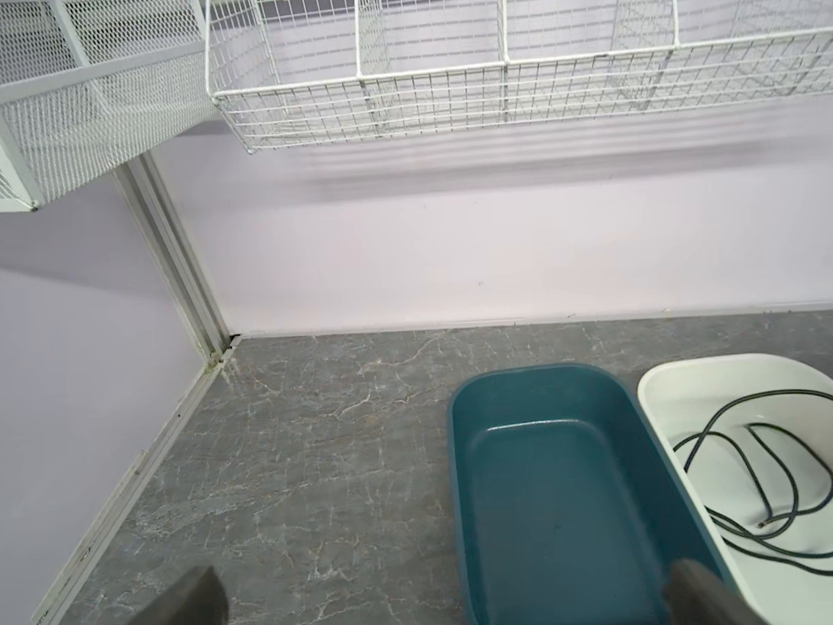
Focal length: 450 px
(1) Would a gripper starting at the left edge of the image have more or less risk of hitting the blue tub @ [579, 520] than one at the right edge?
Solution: less
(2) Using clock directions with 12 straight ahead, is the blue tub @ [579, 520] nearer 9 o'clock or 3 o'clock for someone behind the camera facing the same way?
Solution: 3 o'clock
